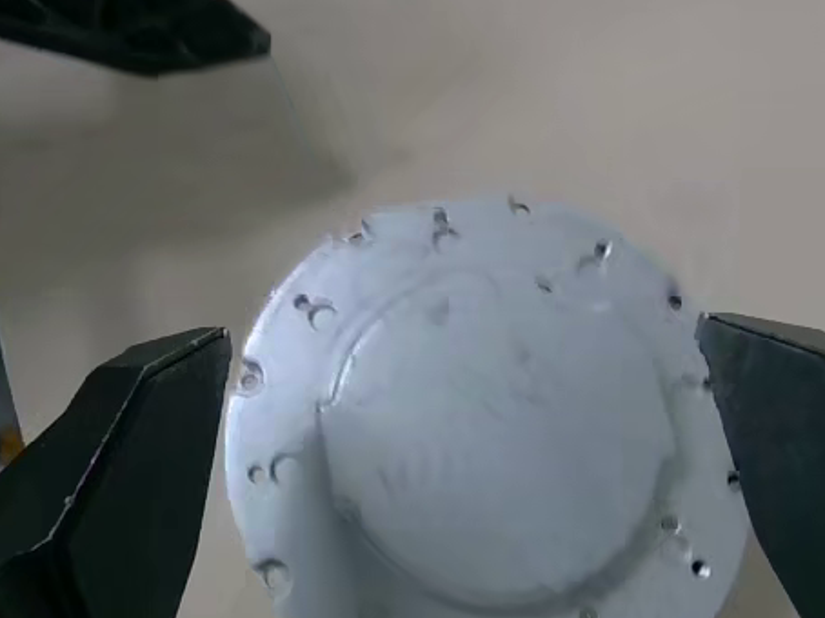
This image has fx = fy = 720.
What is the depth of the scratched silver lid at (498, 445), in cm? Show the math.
Actual size ≈ 6.8 cm
Endpoints: (232, 509), (711, 395)
Apparent size = sqrt((711 - 232)^2 + (509 - 395)^2) = 492 px
Distance from the camera = focal length * actual size / apparent size = 720 * 6.8 / 492 = 10.0 cm
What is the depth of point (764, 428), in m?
0.086
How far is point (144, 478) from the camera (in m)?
0.070
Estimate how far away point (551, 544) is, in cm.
9.1
